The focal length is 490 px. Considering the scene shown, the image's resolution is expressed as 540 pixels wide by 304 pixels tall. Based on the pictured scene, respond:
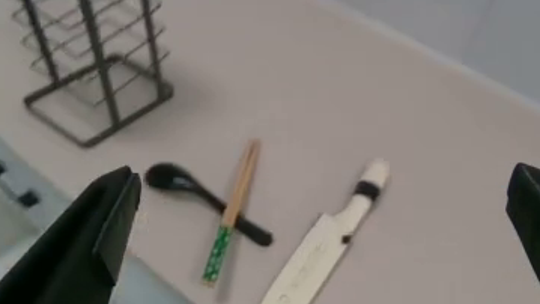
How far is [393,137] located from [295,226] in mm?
205

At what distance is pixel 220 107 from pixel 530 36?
0.48m

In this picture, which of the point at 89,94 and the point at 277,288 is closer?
the point at 277,288

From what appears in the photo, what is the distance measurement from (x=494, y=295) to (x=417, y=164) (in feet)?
0.61

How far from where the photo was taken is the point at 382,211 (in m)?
0.56

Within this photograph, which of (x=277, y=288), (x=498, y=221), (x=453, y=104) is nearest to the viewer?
(x=277, y=288)

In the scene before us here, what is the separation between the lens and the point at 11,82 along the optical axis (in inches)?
25.60

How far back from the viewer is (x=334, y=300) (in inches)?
18.62

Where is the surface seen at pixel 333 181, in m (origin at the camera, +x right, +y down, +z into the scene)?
(0.075, 0.037, 0.582)

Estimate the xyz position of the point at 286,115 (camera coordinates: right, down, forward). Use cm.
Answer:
(2.2, -4.7, 65.5)

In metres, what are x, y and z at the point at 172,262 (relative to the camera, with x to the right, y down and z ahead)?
(-0.098, 0.112, 0.486)

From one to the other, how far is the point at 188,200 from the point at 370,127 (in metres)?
0.27

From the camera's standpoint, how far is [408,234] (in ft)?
1.77

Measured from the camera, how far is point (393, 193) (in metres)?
0.58

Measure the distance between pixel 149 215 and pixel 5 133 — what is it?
0.21 meters

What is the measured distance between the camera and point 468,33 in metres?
0.79

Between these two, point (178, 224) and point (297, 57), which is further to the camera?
point (297, 57)

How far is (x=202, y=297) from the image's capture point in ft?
1.52

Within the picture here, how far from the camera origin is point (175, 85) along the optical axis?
676mm

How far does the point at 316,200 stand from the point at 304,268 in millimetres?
100

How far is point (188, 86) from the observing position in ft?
2.22

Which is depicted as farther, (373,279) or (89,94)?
(89,94)

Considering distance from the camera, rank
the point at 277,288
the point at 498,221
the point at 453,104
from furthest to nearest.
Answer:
1. the point at 453,104
2. the point at 498,221
3. the point at 277,288
